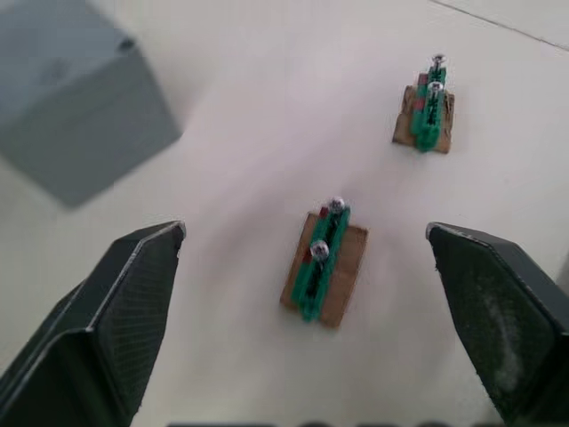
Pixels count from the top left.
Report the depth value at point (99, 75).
13.3 centimeters.
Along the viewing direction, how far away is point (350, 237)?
14.3 centimeters.
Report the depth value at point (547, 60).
18.9 centimeters.
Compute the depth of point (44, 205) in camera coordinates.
16.9 centimeters.
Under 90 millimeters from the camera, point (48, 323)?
Yes.
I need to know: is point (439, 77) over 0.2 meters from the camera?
No.
